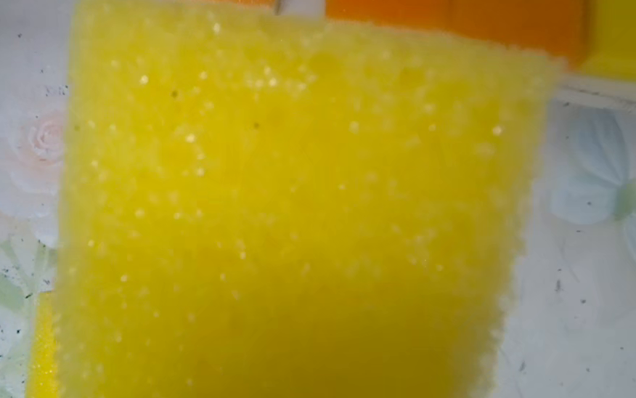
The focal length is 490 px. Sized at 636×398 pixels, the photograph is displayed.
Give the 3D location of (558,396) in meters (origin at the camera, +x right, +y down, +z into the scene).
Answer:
(0.151, 0.118, 0.343)

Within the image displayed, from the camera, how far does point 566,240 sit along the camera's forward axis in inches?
14.05

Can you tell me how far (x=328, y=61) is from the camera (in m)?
0.066

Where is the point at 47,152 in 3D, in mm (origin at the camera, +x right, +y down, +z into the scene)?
(-197, -31, 330)

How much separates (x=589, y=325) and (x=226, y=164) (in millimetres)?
351

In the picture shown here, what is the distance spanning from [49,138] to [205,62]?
1.061 feet

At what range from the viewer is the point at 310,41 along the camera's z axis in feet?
0.216

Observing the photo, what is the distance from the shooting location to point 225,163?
6.6cm

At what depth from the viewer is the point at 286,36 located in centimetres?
6.5

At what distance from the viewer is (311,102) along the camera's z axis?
6.6 centimetres

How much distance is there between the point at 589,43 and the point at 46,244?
353 mm

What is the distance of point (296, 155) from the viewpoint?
0.219ft

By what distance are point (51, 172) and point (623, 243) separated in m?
0.398

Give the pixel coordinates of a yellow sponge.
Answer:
(293,208)

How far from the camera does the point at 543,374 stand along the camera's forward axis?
344mm
